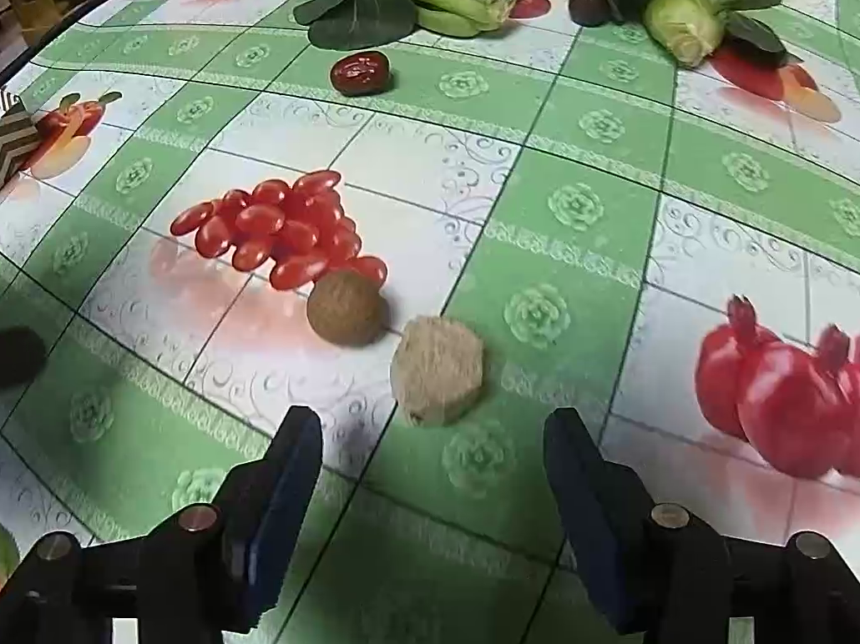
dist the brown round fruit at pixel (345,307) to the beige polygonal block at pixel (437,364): 0.03 meters
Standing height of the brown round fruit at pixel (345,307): 0.02 meters
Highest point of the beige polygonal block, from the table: 0.02 meters
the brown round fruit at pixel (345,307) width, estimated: 0.02 meters
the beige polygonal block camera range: 0.13 meters
